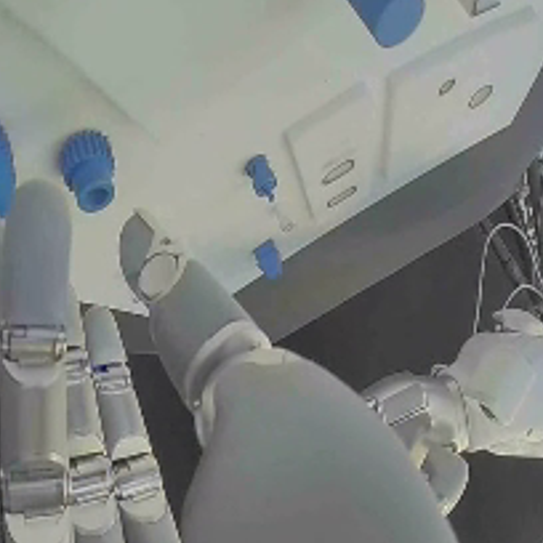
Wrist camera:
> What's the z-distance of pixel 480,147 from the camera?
352 millimeters
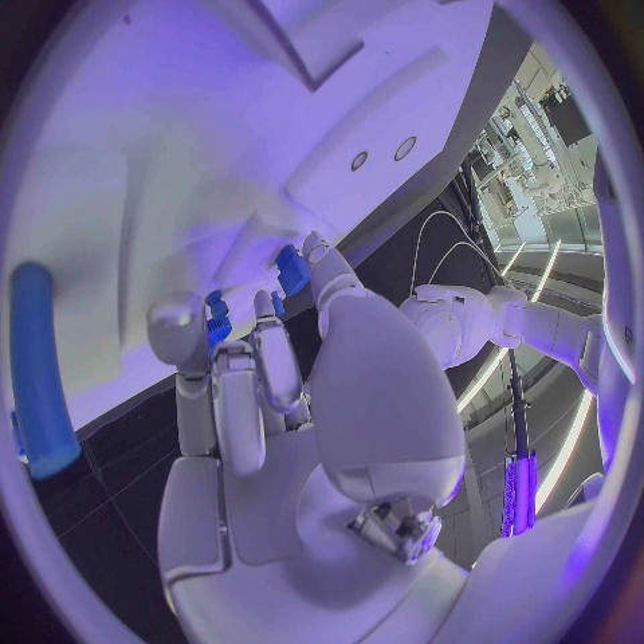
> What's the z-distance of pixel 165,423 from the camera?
504 millimeters
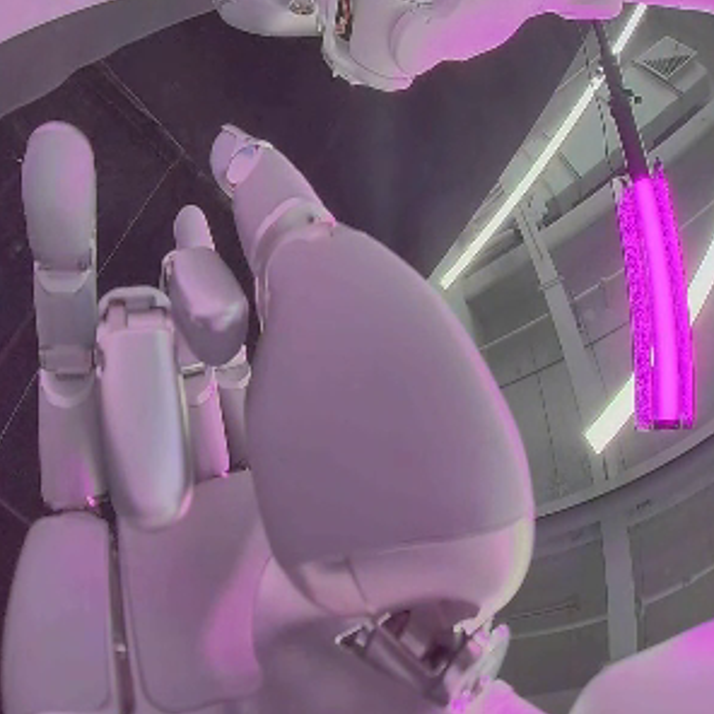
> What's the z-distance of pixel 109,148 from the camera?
557 millimeters
